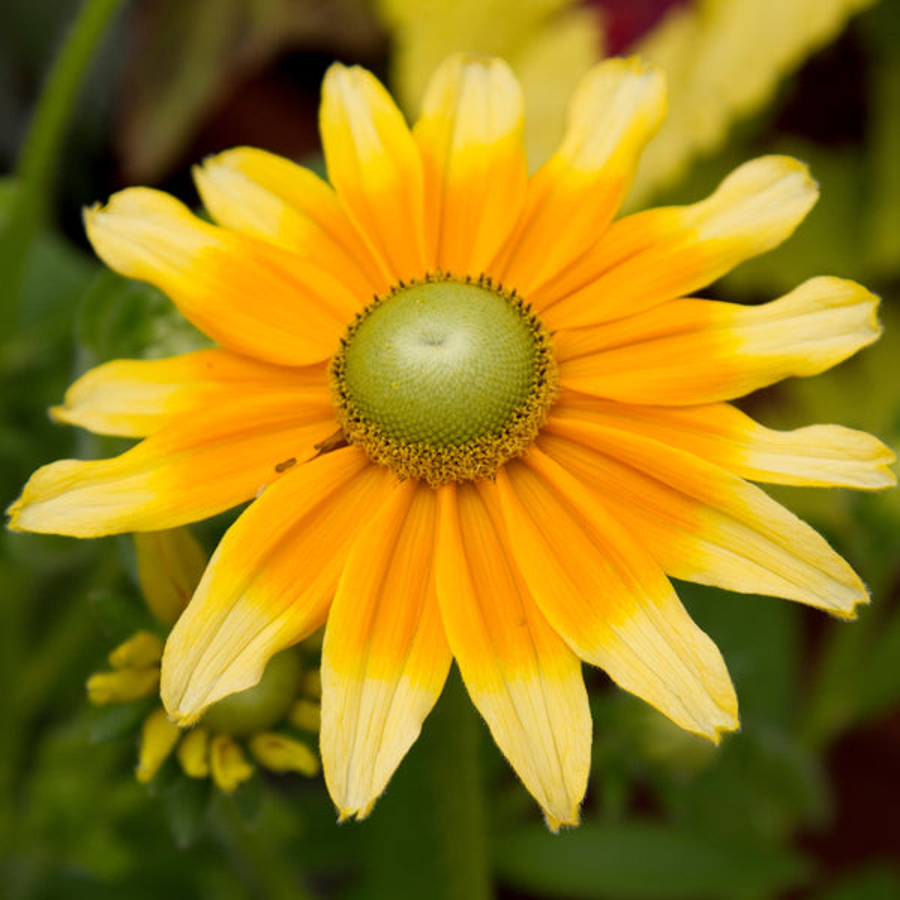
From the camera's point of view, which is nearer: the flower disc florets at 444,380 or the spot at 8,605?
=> The flower disc florets at 444,380
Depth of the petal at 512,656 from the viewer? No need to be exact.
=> 20 centimetres
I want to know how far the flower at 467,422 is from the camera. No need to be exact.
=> 21 centimetres
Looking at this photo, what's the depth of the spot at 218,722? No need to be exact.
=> 22 centimetres
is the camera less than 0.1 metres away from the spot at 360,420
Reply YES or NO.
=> NO
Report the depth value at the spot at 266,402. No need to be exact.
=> 21 centimetres
